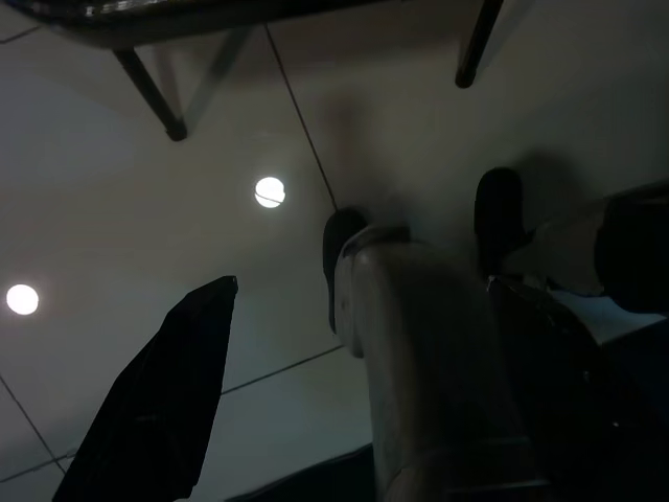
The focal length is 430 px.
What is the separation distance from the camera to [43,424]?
0.653 meters

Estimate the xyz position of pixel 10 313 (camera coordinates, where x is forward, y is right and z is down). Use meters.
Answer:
(0.616, -0.476, 0.091)

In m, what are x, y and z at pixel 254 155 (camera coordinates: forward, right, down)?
(0.599, -0.117, -0.134)

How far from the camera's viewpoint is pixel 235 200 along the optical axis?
60.9 cm

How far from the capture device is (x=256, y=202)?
2.010 feet

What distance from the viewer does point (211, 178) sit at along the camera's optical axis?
0.599 metres

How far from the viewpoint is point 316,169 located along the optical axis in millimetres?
612

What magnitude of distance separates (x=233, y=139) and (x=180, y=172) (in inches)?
3.44

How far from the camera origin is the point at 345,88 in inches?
23.29

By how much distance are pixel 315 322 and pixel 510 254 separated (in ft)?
0.990

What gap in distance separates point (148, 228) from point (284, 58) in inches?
12.02

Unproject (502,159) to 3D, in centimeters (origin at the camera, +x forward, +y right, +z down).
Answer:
(63.6, 24.7, -13.7)

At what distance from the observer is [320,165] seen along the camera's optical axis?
61.1 centimetres

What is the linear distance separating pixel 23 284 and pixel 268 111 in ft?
1.418

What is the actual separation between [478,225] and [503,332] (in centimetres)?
56.5

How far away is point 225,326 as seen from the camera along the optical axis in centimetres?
10.5

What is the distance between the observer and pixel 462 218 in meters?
0.646

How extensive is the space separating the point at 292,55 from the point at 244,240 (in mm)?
265
